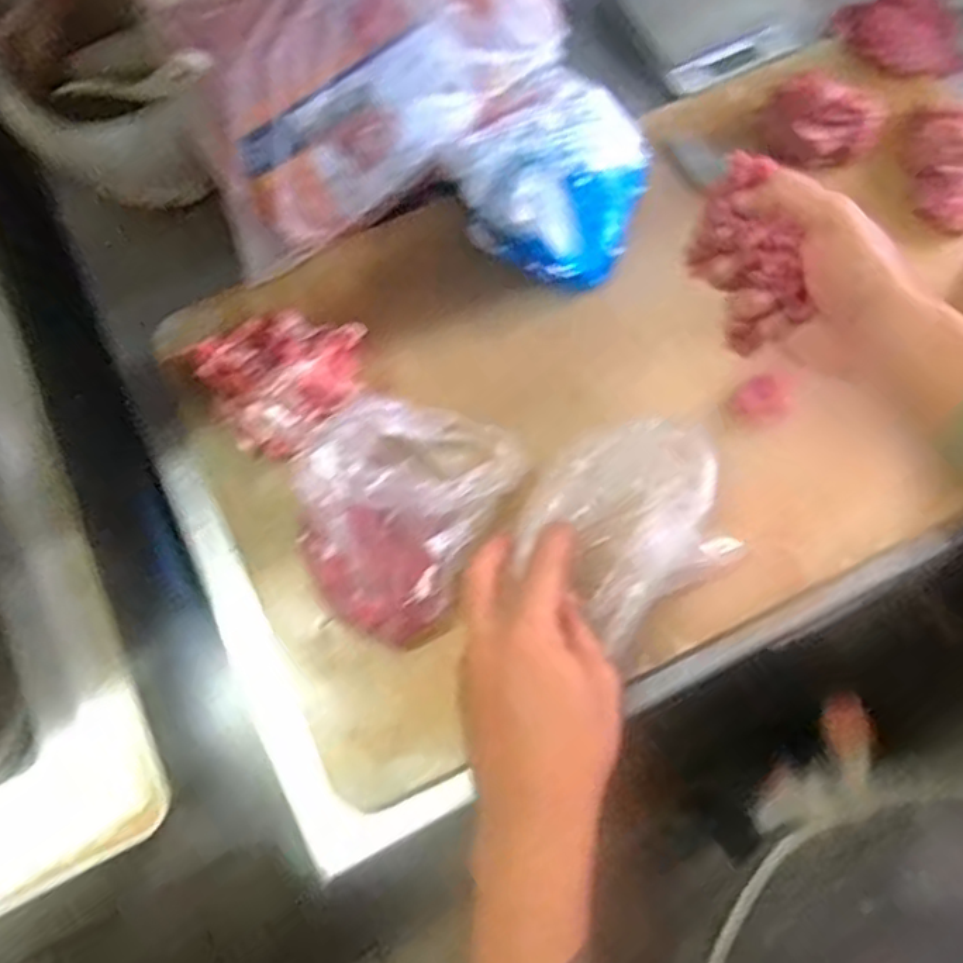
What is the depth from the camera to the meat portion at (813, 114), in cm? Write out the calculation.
Edges: (758, 119), (885, 119)
Real span across the view ≈ 9.0 cm
Apparent span = 885 - 758 = 127 px
Focal length ≈ 870 px
Distance = focal length × real span / apparent span = 870 × 9.0 / 127 = 61.7 cm
